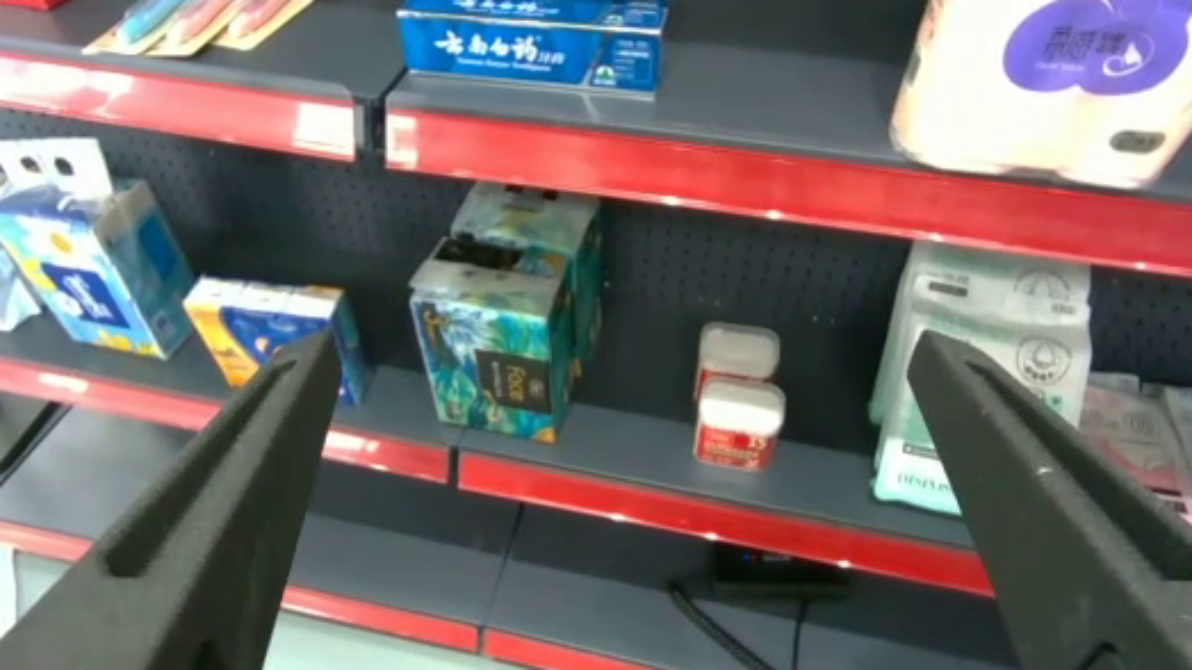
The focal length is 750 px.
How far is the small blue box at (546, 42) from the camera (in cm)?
51.1
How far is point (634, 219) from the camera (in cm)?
86.3
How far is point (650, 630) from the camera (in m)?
1.019
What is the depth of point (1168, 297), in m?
0.799
